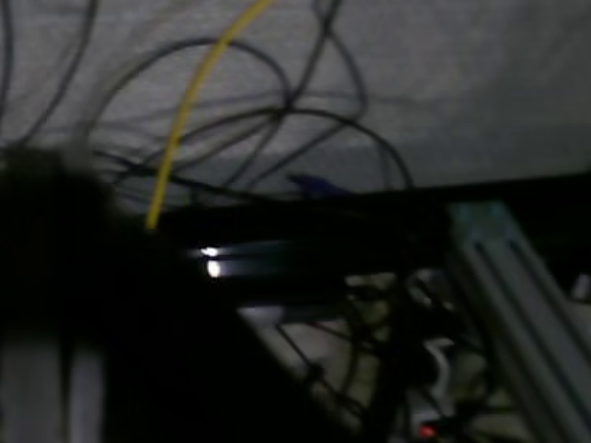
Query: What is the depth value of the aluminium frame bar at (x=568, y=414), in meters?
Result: About 0.651 meters
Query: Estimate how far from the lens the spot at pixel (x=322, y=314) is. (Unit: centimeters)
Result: About 81.6 centimeters
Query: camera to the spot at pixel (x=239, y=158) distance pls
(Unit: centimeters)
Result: About 75.1 centimeters
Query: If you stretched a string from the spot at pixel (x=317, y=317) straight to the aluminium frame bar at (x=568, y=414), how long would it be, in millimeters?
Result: About 242 millimeters
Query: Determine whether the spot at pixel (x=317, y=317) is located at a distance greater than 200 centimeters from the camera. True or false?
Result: False
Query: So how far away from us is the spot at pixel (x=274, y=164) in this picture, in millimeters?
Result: About 766 millimeters
